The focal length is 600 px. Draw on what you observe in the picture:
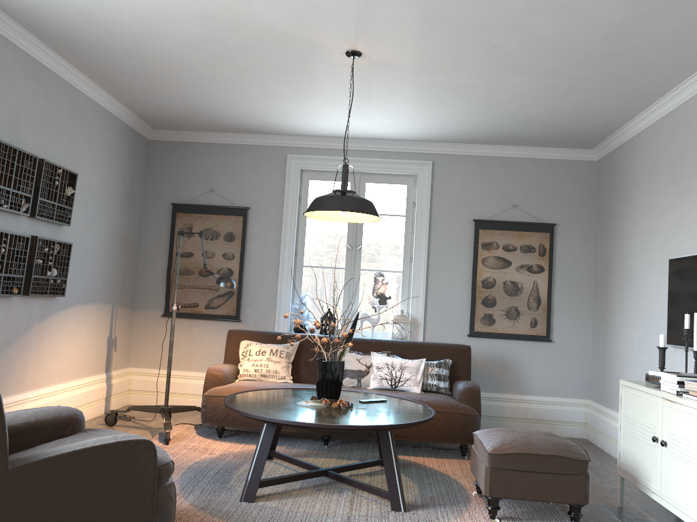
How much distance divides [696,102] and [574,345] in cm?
255

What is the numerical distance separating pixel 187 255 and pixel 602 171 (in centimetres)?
409

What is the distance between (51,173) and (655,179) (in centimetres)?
445

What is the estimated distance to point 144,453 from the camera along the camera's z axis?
2.34 metres

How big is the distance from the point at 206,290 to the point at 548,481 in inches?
150

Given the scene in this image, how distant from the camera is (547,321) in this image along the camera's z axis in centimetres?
574

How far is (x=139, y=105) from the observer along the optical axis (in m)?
5.29

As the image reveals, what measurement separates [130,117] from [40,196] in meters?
1.65

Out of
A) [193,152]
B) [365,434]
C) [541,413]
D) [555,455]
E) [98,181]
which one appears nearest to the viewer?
[555,455]

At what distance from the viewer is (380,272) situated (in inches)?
234

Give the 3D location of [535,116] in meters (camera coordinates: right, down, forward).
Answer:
(1.53, -1.15, 4.94)

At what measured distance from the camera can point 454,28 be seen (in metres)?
3.48

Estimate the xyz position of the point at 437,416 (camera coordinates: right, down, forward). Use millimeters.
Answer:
(655, 1176, 4453)

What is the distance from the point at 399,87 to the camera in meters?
4.47

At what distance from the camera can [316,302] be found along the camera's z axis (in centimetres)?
595

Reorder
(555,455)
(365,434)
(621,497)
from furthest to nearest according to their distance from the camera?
(365,434) → (621,497) → (555,455)

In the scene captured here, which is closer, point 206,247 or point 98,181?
point 98,181

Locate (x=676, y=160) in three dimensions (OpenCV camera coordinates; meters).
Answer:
(2.31, -0.68, 4.25)

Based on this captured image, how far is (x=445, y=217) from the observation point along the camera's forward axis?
232 inches

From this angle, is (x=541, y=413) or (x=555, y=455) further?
(x=541, y=413)

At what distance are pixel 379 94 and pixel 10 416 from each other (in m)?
3.28

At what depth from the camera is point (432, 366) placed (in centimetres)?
502

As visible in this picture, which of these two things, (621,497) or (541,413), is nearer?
(621,497)
